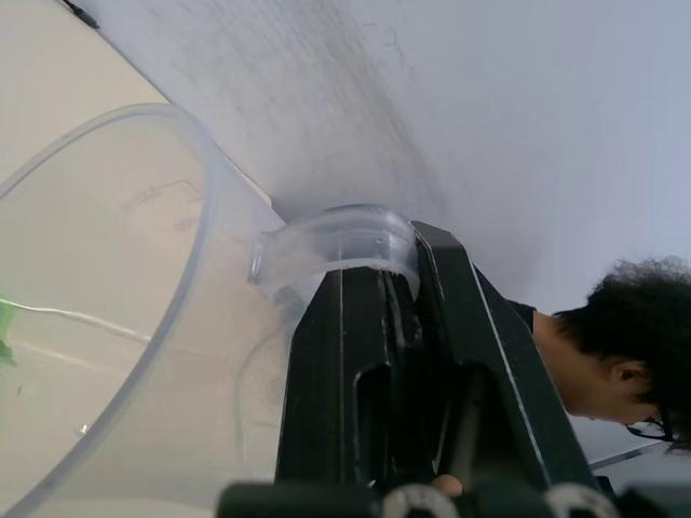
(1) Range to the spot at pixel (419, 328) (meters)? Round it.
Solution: approx. 0.07 meters
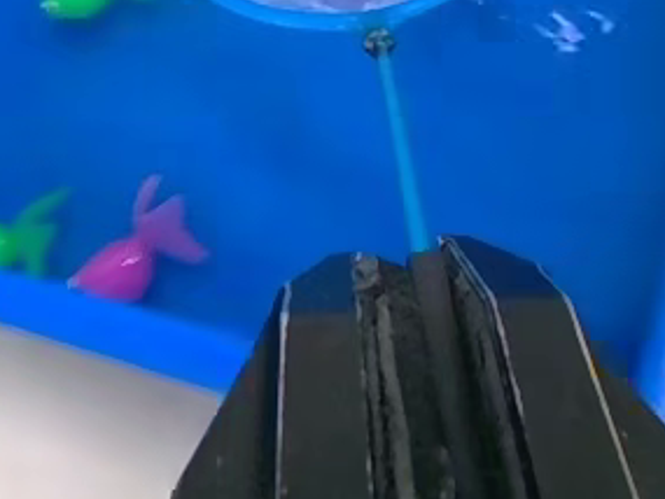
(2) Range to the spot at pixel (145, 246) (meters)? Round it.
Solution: approx. 0.23 meters
